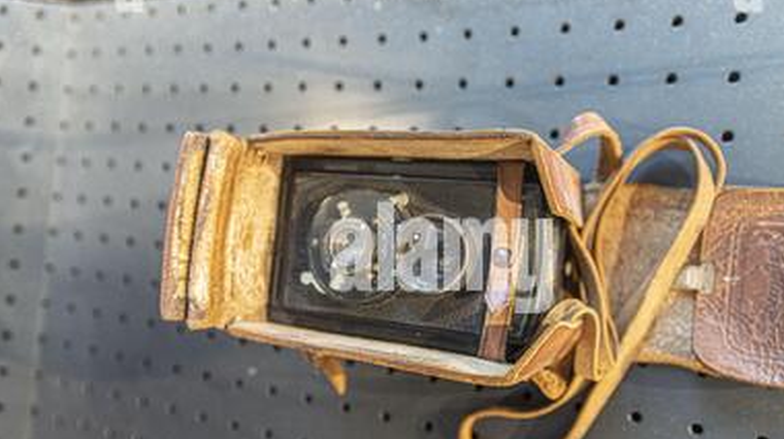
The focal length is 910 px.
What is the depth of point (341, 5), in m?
0.542
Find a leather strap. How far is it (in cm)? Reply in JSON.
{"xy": [603, 336], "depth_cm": 42.9}
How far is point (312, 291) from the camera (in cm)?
44.6
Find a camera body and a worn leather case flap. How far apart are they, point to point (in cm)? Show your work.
Camera body: at (415, 252), depth ~ 42.4 cm
Worn leather case flap: at (735, 283), depth ~ 45.3 cm
Gap in the image plane ~ 15.8 cm
Depth gap = 45.3 - 42.4 = 2.9 cm
Distance = sqrt(gap in the image plane**2 + depth gap**2) = sqrt(15.8**2 + 2.9**2) = 16.1 cm
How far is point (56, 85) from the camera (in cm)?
60.2
